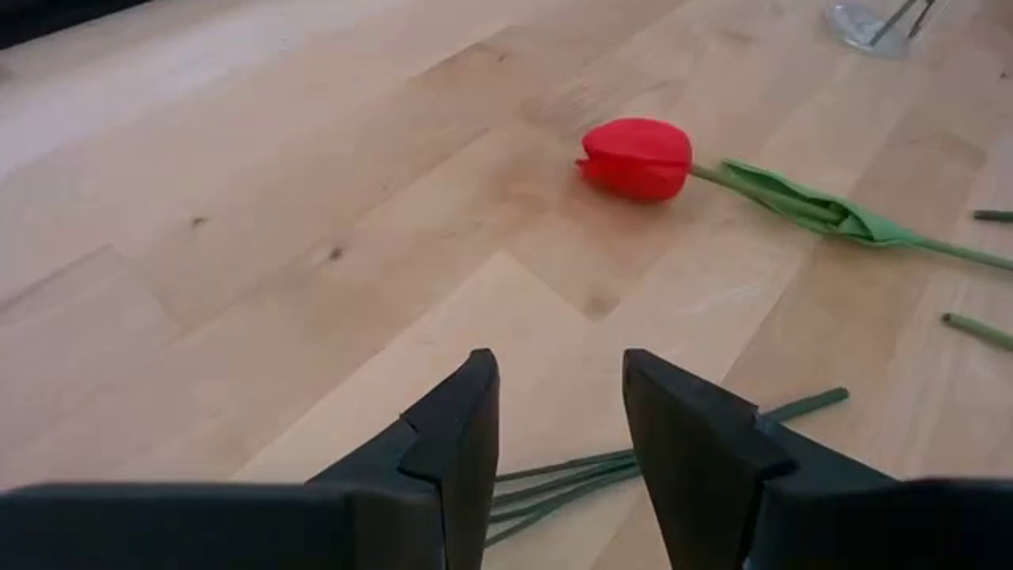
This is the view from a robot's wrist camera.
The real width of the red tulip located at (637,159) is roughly 4.4 cm.
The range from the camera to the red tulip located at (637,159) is 20.4 cm.
